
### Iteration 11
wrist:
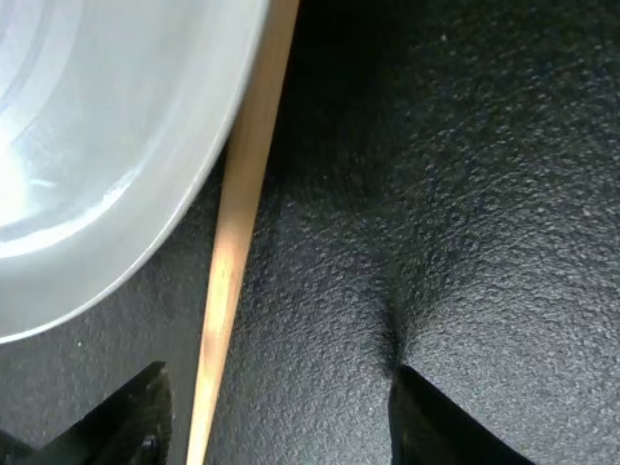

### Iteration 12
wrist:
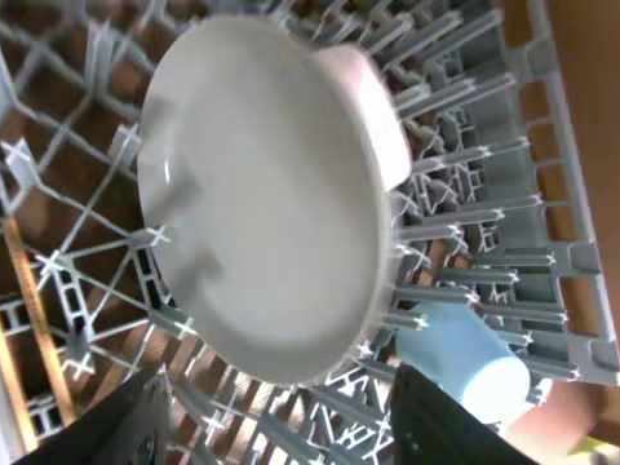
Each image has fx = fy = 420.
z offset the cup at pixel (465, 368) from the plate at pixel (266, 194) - 8.9 centimeters
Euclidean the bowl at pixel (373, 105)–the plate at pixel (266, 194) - 8.6 centimeters
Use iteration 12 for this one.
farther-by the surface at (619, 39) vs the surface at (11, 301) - 16.5 centimeters
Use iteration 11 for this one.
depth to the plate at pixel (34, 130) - 8.3 centimeters
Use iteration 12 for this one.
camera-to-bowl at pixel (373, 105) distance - 25.3 centimeters
